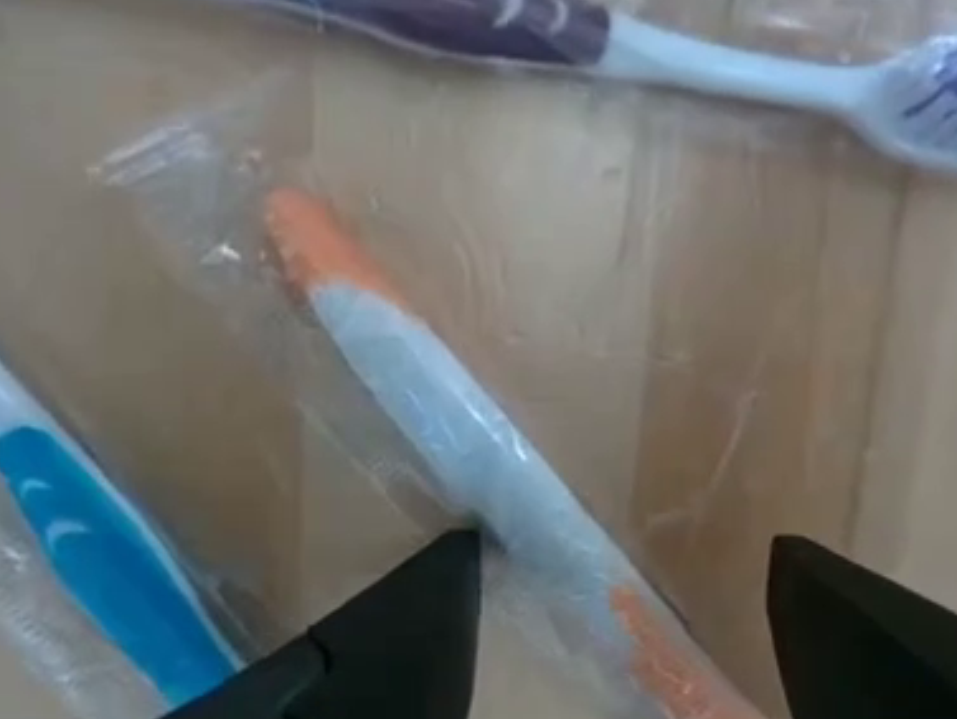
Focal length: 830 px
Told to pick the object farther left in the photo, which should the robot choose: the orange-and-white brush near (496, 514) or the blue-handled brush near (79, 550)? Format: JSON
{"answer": "the blue-handled brush"}
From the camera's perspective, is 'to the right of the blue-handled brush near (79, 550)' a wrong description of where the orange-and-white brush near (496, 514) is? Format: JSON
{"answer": "no"}
